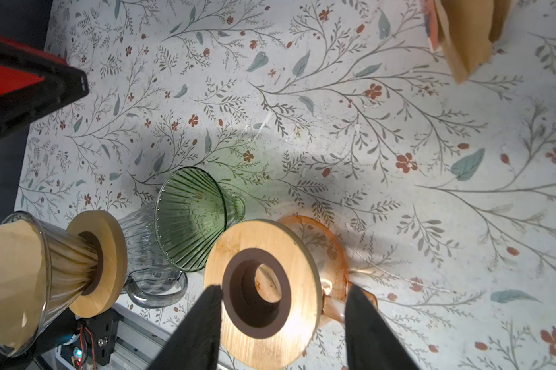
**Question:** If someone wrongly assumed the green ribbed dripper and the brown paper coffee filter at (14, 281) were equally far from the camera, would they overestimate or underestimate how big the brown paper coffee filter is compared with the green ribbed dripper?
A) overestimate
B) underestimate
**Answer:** A

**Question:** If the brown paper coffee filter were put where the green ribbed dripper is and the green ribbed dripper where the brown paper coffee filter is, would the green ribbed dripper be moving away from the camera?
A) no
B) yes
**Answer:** A

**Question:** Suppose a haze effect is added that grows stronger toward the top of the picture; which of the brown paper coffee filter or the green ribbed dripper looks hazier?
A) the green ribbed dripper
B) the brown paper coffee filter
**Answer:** A

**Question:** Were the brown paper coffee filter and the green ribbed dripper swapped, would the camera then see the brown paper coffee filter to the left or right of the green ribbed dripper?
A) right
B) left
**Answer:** A

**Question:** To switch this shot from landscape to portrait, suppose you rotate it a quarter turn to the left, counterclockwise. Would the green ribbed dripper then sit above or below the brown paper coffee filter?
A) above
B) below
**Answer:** A

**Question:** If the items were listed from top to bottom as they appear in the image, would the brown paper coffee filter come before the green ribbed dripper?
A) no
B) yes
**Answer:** A

